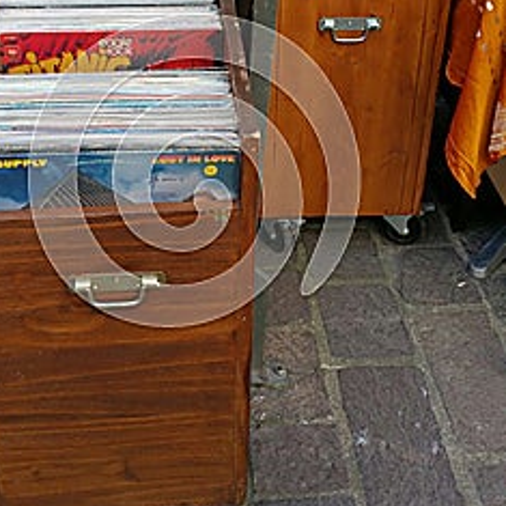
Is the wooden cart at (91,360) at less than 2 metres from the camera? True or false?
true

What depth would a depth sensor at the camera report for the metal drawer handle at (115,287) in meters? Digits only.
1.63

distance from camera to the spot at (173,37) in meters? Digits only.
1.80

Find the depth of the stack of vinyl records at (95,138). Report lengths in meters. Digits only.
1.61

